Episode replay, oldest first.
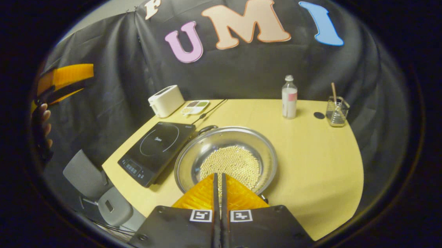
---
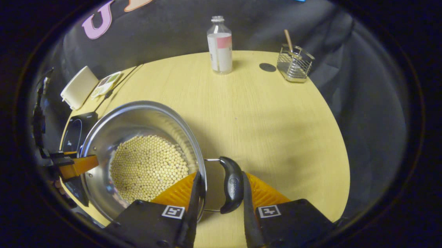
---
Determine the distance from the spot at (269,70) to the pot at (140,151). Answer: My estimate is 0.428 m.
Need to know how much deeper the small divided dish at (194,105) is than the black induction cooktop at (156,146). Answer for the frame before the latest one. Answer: The gap is 0.294 m.
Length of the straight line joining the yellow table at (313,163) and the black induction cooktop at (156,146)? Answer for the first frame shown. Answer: Roughly 0.537 m in a straight line.
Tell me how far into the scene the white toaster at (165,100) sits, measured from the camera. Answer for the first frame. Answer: It's about 0.693 m away.
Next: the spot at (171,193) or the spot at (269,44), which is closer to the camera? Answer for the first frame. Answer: The spot at (171,193), by the look of it.
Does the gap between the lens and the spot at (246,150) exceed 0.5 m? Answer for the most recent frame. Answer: No.
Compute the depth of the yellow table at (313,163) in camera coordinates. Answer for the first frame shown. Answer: Looks like 0.285 m.
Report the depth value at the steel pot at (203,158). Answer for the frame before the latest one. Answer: Approximately 0.377 m.
